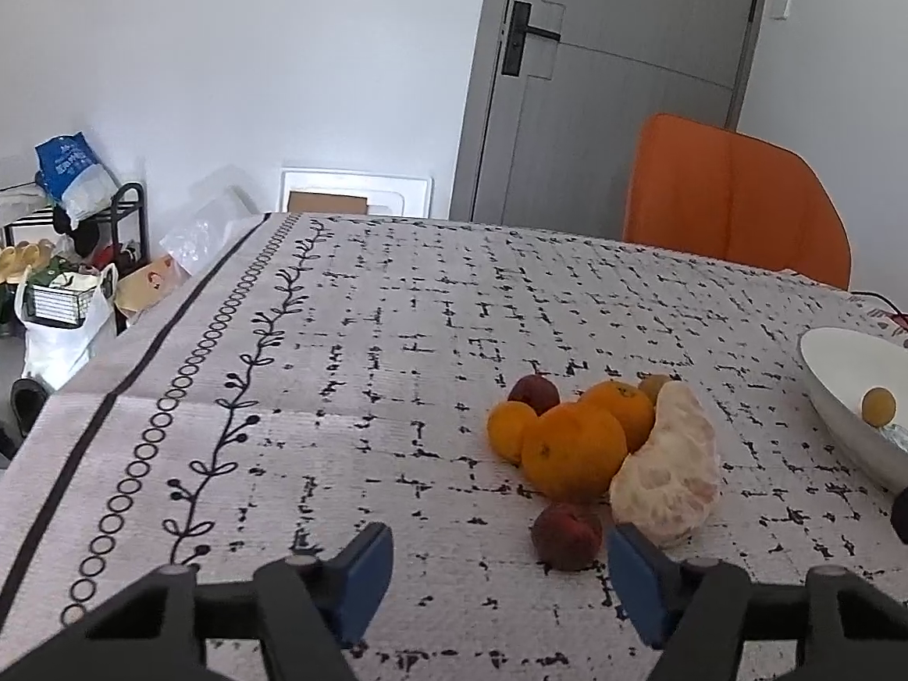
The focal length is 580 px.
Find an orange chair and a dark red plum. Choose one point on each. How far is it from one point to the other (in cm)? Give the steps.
Orange chair: pixel (733, 204), depth ≈ 88.6 cm
Dark red plum: pixel (567, 536), depth ≈ 19.8 cm
Difference in the image plane ≈ 51.9 cm
Depth difference = 88.6 − 19.8 = 68.8 cm
Distance = √(difference in the image plane² + depth difference²) = √(51.9² + 68.8²) = 86.2 cm
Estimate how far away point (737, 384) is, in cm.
35.7
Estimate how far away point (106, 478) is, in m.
0.193
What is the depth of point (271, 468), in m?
0.221
